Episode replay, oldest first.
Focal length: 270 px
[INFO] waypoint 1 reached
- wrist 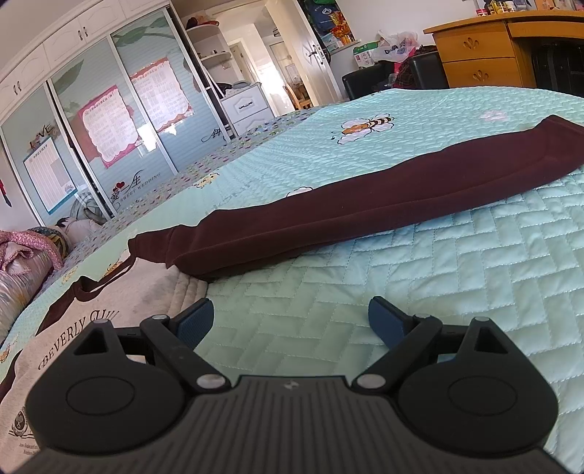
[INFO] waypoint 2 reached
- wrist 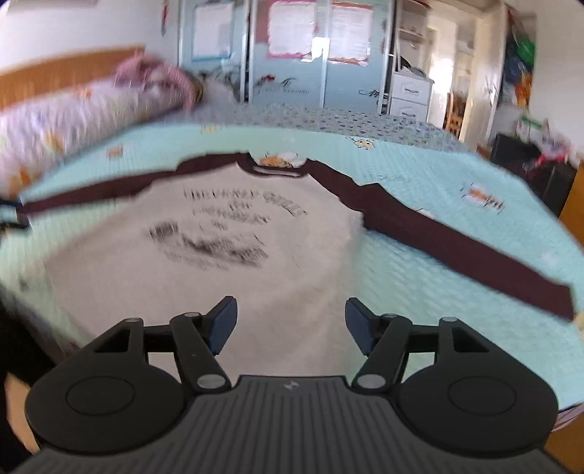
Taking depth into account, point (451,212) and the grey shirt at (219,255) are 467 mm apart.
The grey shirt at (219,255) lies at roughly 351 mm from the camera.
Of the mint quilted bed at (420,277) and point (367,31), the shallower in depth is the mint quilted bed at (420,277).
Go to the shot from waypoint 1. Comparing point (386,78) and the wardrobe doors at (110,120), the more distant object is the wardrobe doors at (110,120).
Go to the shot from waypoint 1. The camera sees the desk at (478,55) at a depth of 741 mm.
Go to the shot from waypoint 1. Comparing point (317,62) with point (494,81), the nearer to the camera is point (494,81).
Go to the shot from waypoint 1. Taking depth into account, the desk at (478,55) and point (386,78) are 848 mm apart.
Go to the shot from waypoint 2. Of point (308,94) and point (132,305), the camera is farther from point (308,94).
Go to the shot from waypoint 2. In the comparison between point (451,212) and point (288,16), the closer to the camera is point (451,212).
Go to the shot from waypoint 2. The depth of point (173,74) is 1186 mm.
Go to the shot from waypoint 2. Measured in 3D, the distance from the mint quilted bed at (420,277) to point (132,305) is 365 mm.
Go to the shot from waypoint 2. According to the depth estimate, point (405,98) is 2082 mm from the camera.
